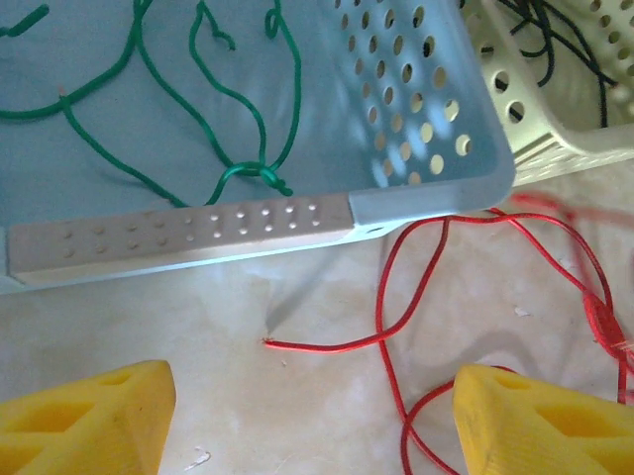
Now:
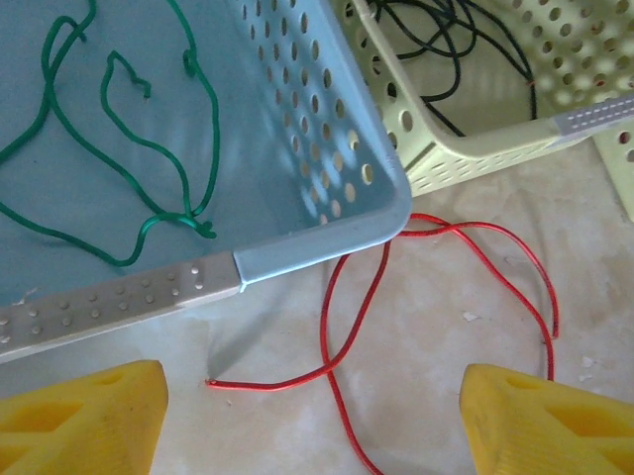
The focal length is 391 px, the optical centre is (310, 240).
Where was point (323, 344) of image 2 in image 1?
[378, 318]
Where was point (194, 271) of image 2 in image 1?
[311, 207]
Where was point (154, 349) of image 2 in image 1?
[216, 300]
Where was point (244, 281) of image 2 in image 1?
[357, 225]
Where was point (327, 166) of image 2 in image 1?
[411, 138]
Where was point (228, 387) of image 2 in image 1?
[284, 347]
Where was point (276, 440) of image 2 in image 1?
[327, 406]
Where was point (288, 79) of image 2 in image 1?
[376, 48]
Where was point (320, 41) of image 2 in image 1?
[426, 7]
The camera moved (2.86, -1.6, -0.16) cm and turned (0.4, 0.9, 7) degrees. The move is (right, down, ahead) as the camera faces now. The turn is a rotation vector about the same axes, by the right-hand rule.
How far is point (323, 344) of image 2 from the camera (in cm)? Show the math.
Match in image 1: (378, 318)
Lens distortion: small
Without the rotation = (378, 318) rotated by (-0.4, -0.9, -7) degrees = (381, 312)
Shift in x = 381 - 323 = 58 px
Pixels from centre = 381 - 310 = 71 px
Depth = (focal length * move right - pixels from centre * move ahead) / shift = (391 * 2.86 - 71 * (-0.16)) / 58 = (1118.26 - (-11.36)) / 58 = 1129.62 / 58 = 19.5 cm
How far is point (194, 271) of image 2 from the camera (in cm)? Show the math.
Match in image 1: (311, 207)
Lens distortion: small
Without the rotation = (311, 207) rotated by (-0.4, -0.9, -7) degrees = (301, 210)
Shift in x = 301 - 194 = 107 px
Pixels from centre = 301 - 310 = -9 px
Depth = (focal length * move right - pixels from centre * move ahead) / shift = (391 * 2.86 - (-9) * (-0.16)) / 107 = (1118.26 - 1.44) / 107 = 1116.82 / 107 = 10.4 cm
